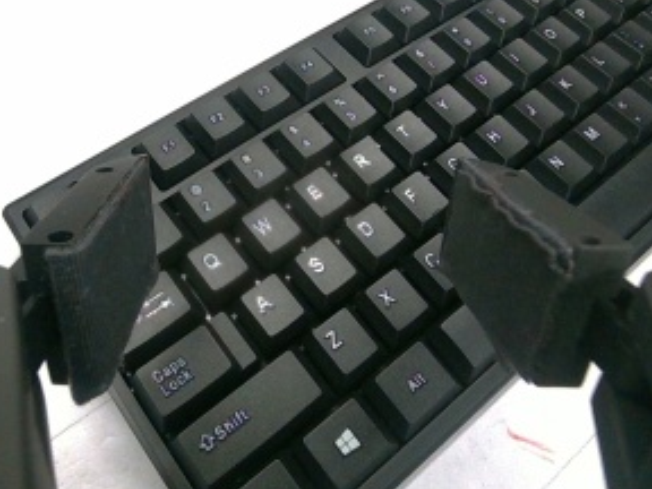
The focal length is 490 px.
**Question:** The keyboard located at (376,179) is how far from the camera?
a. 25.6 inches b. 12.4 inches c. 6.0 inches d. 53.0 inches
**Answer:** c

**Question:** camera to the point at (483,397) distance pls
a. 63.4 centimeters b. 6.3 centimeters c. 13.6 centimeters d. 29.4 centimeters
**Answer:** c

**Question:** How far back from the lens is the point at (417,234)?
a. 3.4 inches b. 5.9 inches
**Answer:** b

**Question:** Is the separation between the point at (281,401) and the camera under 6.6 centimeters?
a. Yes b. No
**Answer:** b

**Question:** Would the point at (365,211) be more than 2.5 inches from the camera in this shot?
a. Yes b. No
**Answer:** a

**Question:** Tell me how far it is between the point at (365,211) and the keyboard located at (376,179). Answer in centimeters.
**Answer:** 1.2 centimeters

